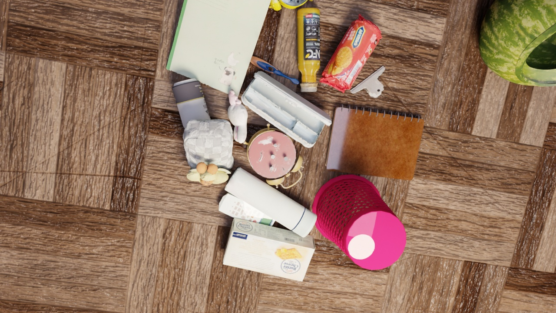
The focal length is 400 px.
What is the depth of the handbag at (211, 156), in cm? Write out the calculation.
Edges: (209, 119), (208, 185)
True size parallel to the image plane ≈ 14.7 cm
Size in pixels = √((209 − 208)² + (185 − 119)²) = 66 px
Distance from the camera = focal length × true size ÷ size in pixels = 400 × 14.7 ÷ 66 = 89.1 cm
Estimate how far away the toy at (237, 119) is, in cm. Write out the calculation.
Edges: (234, 92), (234, 140)
True size parallel to the image plane ≈ 11.3 cm
Size in pixels = 140 − 92 = 48 px
Distance from the camera = focal length × true size ÷ size in pixels = 400 × 11.3 ÷ 48 = 94.2 cm
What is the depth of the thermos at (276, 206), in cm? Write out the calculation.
Edges: (230, 177), (313, 227)
True size parallel to the image plane ≈ 23.4 cm
Size in pixels = √((313 − 230)² + (227 − 177)²) = 97 px
Distance from the camera = focal length × true size ÷ size in pixels = 400 × 23.4 ÷ 97 = 96.5 cm
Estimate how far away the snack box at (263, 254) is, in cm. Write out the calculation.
Edges: (228, 240), (311, 259)
True size parallel to the image plane ≈ 21.0 cm
Size in pixels = √((311 − 228)² + (259 − 240)²) = 85 px
Distance from the camera = focal length × true size ÷ size in pixels = 400 × 21.0 ÷ 85 = 98.8 cm
